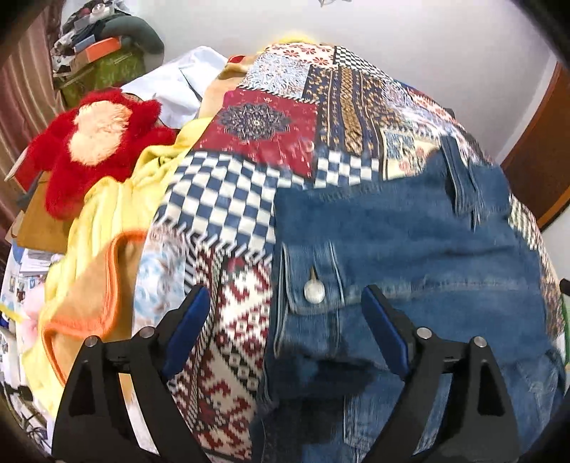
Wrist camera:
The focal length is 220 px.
Determine whether point x=175, y=175 or point x=120, y=254 is closer to the camera.

Point x=120, y=254.

Is point x=431, y=107 or is point x=239, y=230 the farther one from the camera?

Point x=431, y=107.

What's the z-distance of point x=183, y=296 from the camera?

Roughly 16.2 cm.

Checking: how far is point x=381, y=250 from my camera right now?

Roughly 20.0 cm.

I'd like the distance from the camera to point x=370, y=390.

Roughly 13.8 cm.

What's the length of the vector from point x=370, y=390 to point x=381, y=250?

Roughly 13.3 cm.

